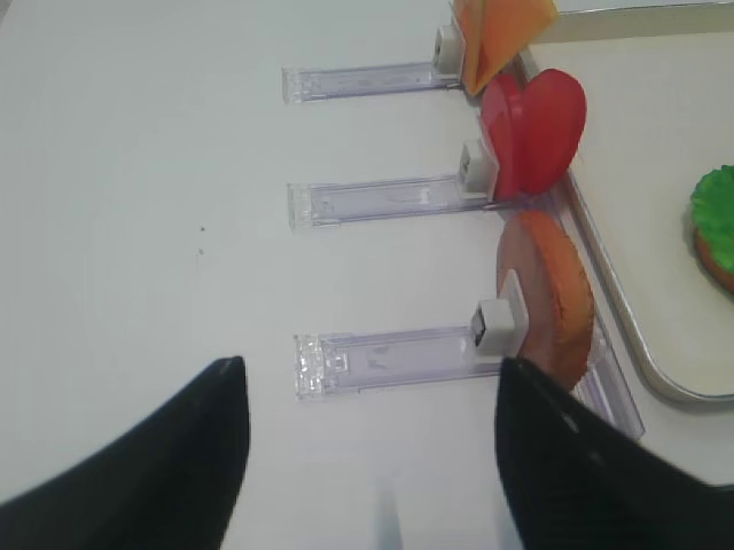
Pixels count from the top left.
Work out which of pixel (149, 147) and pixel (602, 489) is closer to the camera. pixel (602, 489)
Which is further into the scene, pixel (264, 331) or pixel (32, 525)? pixel (264, 331)
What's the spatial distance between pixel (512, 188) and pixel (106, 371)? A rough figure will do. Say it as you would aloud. twenty-eight centimetres
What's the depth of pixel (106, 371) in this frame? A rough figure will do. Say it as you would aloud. thirty-four centimetres
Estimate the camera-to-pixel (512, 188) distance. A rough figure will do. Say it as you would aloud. thirty-seven centimetres
